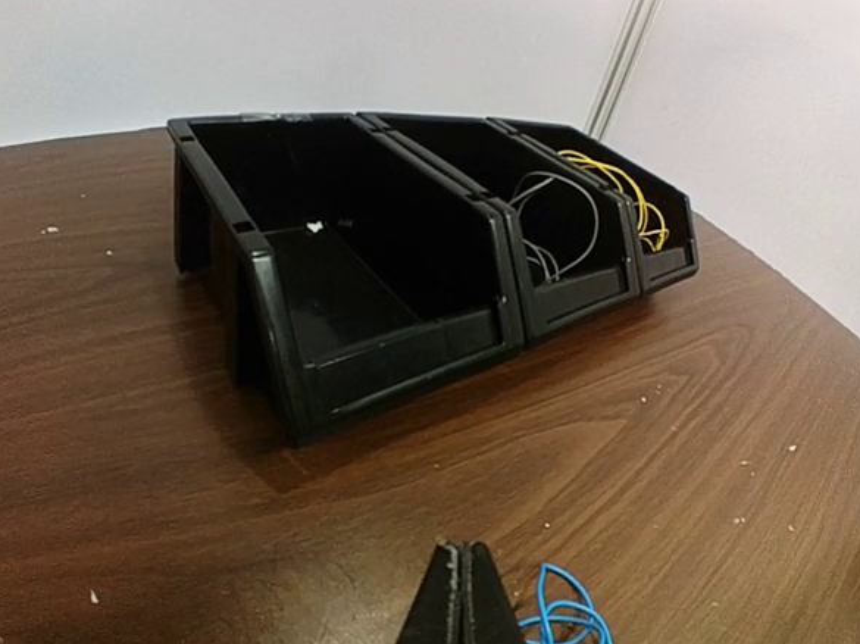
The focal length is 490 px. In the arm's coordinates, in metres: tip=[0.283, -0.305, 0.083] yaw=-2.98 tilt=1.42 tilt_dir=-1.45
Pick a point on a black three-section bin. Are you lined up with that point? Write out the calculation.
Black three-section bin: at (371, 263)
Spot straight below the gripper: below the picture
Gap right in the picture ≈ -0.041 m
Gap up in the picture ≈ 0.216 m
Picture right, in the arm's axes = (cos(yaw), sin(yaw)) = (cos(-2.98), sin(-2.98)) = (-0.987, -0.161)
Picture up, in the arm's axes = (-sin(yaw), cos(yaw)) = (0.161, -0.987)
Move = gap right × picture right + gap up × picture up = -0.041 × (-0.987, -0.161) + 0.216 × (0.161, -0.987) = (0.075, -0.207) m
Goal = tip + move = (0.283, -0.305) + (0.075, -0.207) = (0.358, -0.512) m
Distance to move = √(0.075² + (-0.207)²) = 0.220 m
Lined up (within 0.02 m)? 0.220 ≥ 0.02, so no
